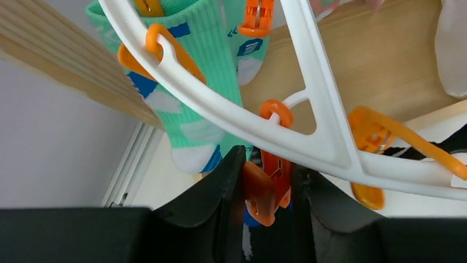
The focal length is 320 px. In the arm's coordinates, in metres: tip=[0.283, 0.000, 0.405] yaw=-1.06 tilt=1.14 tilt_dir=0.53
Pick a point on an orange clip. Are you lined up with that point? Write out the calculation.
Orange clip: pixel (262, 194)
Going straight down, the gripper lands at: (266, 153)
Gap right in the image ≈ 0.000 m
Gap up in the image ≈ -0.018 m
Image right, in the arm's axes = (cos(yaw), sin(yaw)) = (cos(-1.06), sin(-1.06)) = (0.489, -0.872)
Image up, in the arm's axes = (-sin(yaw), cos(yaw)) = (0.872, 0.489)
Move = gap right × image right + gap up × image up = 0.000 × (0.489, -0.872) + (-0.018) × (0.872, 0.489) = (-0.016, -0.009) m
Goal = tip + move = (0.283, 0.000) + (-0.016, -0.009) = (0.267, -0.009) m
Distance to move = √((-0.016)² + (-0.009)²) = 0.018 m
Lined up (within 0.02 m)? 0.018 < 0.02, so yes
